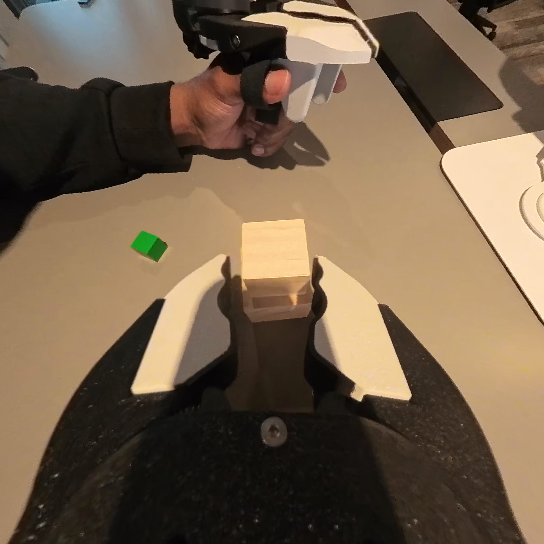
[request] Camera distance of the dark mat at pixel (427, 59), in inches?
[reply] 13.3 inches
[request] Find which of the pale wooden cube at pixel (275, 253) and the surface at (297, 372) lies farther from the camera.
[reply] the surface at (297, 372)
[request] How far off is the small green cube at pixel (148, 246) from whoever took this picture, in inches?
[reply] 8.6 inches
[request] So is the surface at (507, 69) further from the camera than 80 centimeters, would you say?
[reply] no
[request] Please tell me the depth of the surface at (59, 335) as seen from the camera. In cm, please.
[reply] 21.1 centimeters
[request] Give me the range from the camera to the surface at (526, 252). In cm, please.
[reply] 21.8 centimeters
